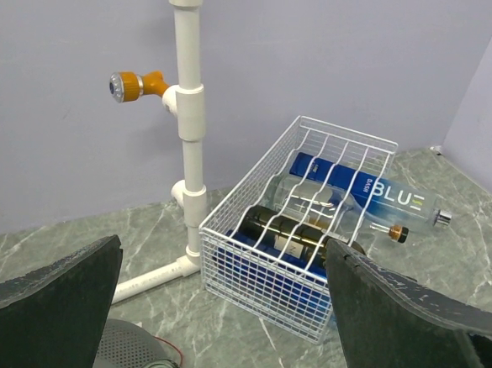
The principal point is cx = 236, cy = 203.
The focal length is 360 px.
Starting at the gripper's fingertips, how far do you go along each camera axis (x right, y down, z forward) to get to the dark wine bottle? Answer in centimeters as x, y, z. (11.3, 4.6, 42.9)
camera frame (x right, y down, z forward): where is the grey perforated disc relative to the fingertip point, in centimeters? (-12.8, 16.3, 30.3)
